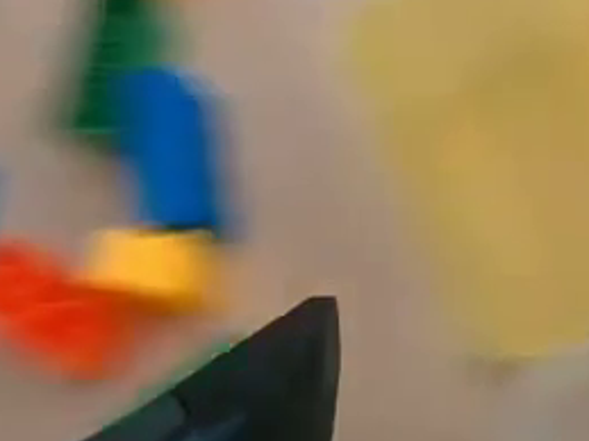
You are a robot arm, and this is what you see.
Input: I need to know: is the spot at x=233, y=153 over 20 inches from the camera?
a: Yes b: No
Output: b
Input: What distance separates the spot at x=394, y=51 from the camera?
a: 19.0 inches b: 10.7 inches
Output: b
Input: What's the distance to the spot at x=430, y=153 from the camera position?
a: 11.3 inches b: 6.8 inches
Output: a
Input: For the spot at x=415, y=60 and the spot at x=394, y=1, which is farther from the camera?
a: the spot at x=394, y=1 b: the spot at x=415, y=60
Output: b
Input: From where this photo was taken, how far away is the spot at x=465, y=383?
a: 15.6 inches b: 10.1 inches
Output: b
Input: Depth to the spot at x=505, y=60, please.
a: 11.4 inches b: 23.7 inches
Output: a
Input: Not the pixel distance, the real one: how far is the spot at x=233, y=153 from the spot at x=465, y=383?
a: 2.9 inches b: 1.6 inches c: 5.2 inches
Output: c
